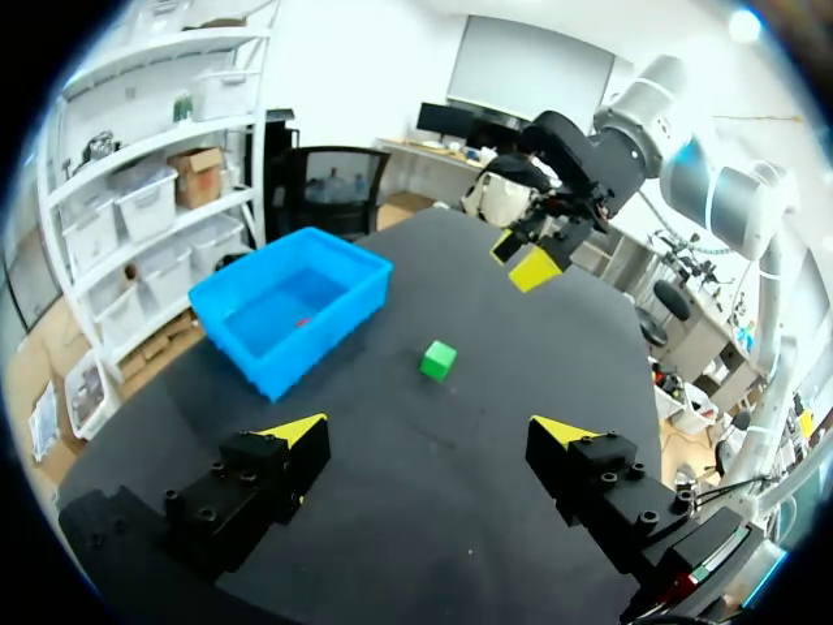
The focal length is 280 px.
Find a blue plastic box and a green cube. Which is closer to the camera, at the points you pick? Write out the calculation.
Blue plastic box: pixel (284, 305), depth ≈ 35.4 cm
Green cube: pixel (437, 361), depth ≈ 31.2 cm
Depths: 31.2 < 35.4
Closer: green cube
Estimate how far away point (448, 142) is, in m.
2.74
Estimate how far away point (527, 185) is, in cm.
176.7
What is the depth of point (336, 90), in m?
1.57
